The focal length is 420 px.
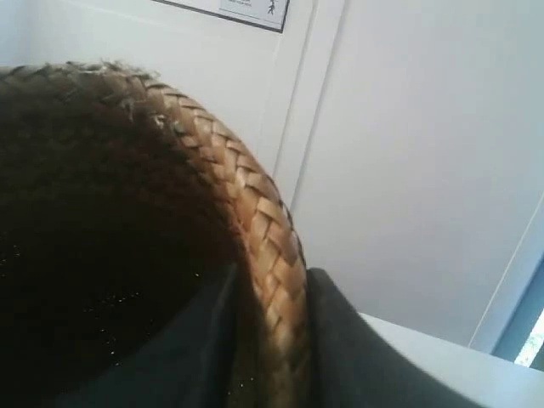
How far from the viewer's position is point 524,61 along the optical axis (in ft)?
2.72

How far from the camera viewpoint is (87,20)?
1054mm

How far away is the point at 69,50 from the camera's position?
42.92 inches

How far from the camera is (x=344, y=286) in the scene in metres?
1.11

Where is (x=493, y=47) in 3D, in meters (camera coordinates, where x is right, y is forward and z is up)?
(0.437, 0.832, 0.275)

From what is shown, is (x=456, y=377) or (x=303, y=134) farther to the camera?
(x=303, y=134)

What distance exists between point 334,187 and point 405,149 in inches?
7.44

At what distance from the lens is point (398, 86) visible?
2.965 ft

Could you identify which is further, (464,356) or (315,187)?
(315,187)

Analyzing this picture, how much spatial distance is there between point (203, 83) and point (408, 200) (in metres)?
0.56

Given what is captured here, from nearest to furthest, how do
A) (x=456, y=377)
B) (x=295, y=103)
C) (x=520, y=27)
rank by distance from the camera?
1. (x=456, y=377)
2. (x=520, y=27)
3. (x=295, y=103)

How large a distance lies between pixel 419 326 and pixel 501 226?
33.2cm

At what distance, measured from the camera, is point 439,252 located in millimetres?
1020

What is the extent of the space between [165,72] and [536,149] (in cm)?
85.6

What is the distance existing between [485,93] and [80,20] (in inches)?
37.93

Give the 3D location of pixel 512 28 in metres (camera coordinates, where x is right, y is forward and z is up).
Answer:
(0.464, 0.812, 0.305)

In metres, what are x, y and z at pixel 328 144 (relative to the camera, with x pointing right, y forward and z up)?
(0.136, 0.991, 0.100)

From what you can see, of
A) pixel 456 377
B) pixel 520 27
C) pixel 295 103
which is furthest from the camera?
pixel 295 103

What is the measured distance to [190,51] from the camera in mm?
1004

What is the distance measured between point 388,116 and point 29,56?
0.94m

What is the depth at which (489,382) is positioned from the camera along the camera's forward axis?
1.808 feet

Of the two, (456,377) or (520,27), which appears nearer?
(456,377)

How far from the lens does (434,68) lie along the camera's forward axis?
872mm
